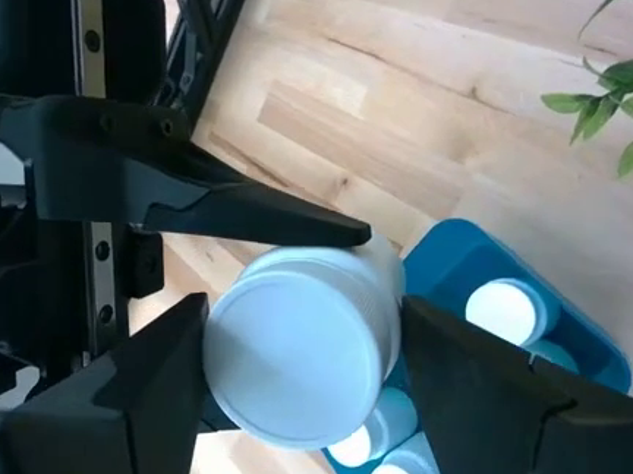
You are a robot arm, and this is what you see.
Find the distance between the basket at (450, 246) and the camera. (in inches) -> It's 13.1 in away.
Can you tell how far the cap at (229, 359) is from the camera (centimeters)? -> Somewhere near 9.3 cm.
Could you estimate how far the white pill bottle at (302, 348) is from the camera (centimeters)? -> Looks like 9.2 cm.
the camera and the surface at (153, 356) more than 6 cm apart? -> yes
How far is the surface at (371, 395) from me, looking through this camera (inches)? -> 3.7 in, roughly.
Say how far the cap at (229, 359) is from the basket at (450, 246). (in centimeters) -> Roughly 26.2 cm in a straight line.
